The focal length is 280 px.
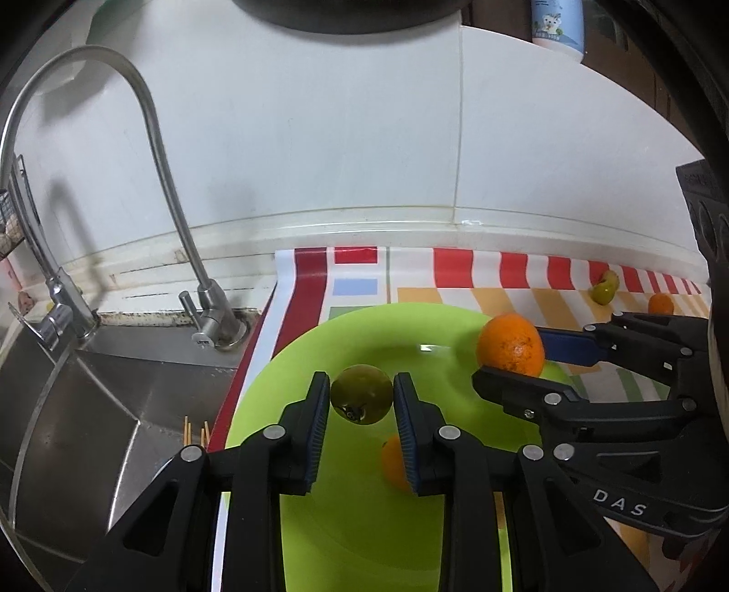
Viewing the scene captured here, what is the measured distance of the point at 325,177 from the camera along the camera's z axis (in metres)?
0.240

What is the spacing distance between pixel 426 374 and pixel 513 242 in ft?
0.593

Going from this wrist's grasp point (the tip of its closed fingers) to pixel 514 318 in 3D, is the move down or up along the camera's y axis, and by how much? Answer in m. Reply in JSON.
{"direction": "up", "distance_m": 0.030}

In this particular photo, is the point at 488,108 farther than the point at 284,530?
Yes

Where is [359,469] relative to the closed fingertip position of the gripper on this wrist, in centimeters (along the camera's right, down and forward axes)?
(-0.1, 5.4, 0.7)

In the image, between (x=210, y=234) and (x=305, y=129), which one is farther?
(x=210, y=234)

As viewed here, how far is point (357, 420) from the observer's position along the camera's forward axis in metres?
0.115

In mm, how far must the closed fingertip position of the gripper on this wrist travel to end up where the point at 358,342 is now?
66

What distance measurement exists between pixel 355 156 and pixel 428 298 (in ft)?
0.479

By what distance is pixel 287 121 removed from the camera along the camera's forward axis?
20.1cm

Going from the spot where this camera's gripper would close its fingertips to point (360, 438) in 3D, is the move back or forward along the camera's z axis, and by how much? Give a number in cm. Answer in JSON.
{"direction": "forward", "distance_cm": 2.1}

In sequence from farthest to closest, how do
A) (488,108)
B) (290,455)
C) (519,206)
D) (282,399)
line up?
(519,206)
(488,108)
(282,399)
(290,455)

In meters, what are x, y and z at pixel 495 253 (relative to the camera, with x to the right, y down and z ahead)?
(0.139, -0.058, 0.263)

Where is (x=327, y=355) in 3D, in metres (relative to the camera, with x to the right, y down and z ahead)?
(-0.023, 0.031, 0.187)

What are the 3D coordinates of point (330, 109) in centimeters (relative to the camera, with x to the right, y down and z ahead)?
(-2.7, -17.2, 19.4)

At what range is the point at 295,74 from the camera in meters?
0.170

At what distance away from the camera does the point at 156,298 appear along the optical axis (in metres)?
0.281

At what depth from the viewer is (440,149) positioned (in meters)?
0.216

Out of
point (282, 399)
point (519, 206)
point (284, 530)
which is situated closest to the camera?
point (284, 530)

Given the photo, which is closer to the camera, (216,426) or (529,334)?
(529,334)

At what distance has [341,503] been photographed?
0.123 meters

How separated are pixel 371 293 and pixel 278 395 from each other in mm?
132

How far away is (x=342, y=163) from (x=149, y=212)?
0.241m

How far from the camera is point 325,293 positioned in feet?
0.862

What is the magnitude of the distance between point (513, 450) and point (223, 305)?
24.6 cm

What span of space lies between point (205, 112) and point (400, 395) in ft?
0.934

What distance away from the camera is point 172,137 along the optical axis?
19.6 centimetres
